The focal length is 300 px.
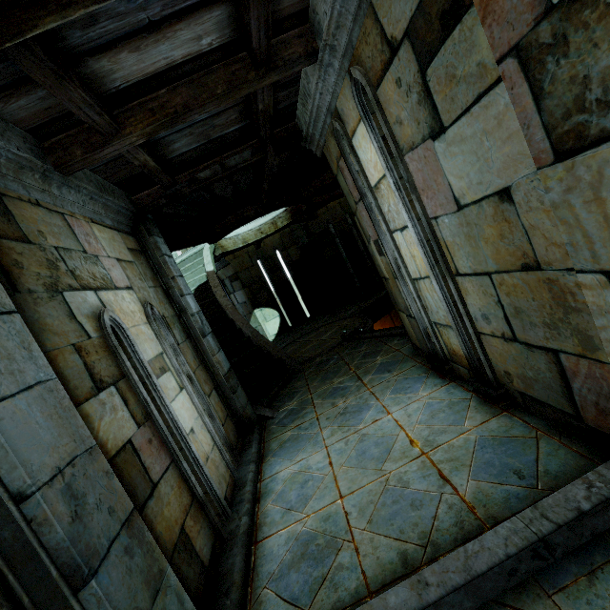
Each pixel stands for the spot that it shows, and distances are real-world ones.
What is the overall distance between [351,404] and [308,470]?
4.34 ft

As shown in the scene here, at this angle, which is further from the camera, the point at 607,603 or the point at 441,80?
the point at 441,80

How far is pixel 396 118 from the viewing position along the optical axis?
2736 millimetres

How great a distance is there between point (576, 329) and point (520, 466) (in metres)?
1.24

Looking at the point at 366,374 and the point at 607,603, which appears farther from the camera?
the point at 366,374

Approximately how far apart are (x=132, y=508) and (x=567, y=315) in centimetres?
304

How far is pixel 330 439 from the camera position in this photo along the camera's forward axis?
407cm

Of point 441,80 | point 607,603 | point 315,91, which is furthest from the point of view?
point 315,91

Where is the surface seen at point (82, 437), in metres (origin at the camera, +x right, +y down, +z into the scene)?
(-1.30, 0.78, 1.78)

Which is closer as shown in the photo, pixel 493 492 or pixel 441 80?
pixel 441 80

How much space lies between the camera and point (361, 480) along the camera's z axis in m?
3.12

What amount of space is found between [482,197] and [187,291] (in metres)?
4.45

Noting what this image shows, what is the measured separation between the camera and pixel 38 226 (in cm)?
262

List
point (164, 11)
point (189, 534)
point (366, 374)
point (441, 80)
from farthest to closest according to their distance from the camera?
point (366, 374) → point (189, 534) → point (164, 11) → point (441, 80)

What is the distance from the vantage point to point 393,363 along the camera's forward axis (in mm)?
5426

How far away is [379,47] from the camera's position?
8.23ft

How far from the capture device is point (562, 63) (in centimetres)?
140

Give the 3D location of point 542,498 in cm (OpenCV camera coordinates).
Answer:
(168, 137, 216)

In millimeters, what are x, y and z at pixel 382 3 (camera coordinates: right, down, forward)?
(575, -2233, 2258)

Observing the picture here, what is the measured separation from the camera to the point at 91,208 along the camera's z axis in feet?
11.9

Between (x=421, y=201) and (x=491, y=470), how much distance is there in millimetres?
2459

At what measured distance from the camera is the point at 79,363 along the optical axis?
7.61 ft

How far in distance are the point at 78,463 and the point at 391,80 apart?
3.51 metres
